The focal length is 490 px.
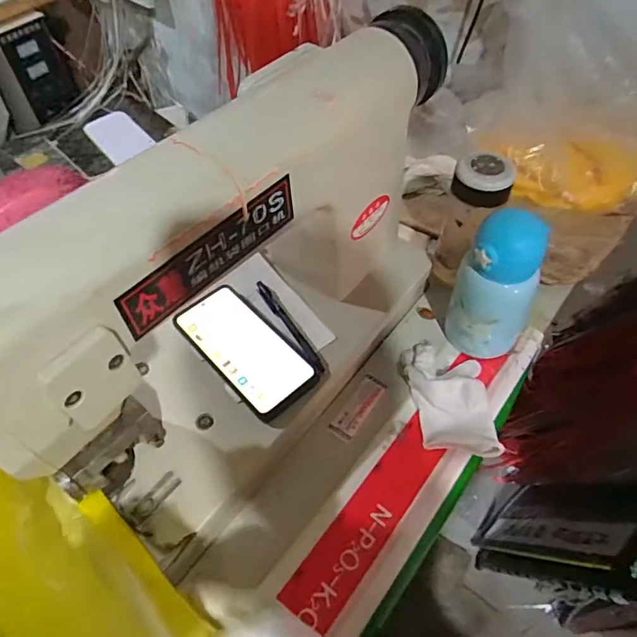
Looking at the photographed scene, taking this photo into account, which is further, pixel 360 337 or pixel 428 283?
pixel 428 283

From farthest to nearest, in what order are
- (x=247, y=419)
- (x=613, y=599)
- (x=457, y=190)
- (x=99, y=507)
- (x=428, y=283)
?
(x=613, y=599) > (x=428, y=283) > (x=457, y=190) > (x=247, y=419) > (x=99, y=507)

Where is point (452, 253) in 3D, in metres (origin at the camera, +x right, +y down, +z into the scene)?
(0.167, -0.080, 0.610)

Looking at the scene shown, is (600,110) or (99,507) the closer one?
(99,507)

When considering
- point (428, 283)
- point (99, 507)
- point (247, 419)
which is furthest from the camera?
point (428, 283)

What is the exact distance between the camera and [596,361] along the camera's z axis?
1.085 metres

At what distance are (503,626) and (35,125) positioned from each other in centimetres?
183.1

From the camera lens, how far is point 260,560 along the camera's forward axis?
1.456ft

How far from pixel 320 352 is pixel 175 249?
239 mm

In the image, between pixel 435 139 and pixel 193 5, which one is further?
pixel 193 5

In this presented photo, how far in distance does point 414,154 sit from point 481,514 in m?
0.877

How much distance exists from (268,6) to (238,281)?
0.625 m

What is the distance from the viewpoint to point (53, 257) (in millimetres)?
283

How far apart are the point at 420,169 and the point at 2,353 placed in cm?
61.4

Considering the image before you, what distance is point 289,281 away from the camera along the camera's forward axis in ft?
1.931

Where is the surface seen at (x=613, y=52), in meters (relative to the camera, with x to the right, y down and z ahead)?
(0.429, -0.386, 0.712)

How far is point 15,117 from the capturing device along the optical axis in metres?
1.520

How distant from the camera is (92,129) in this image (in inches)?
57.35

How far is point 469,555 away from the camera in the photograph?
1.121 meters

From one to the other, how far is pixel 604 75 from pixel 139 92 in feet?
4.508

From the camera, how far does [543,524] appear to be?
0.998m

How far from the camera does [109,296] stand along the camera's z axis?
0.303 meters

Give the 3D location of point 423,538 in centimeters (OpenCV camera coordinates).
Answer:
(10.0, 20.9, 46.8)
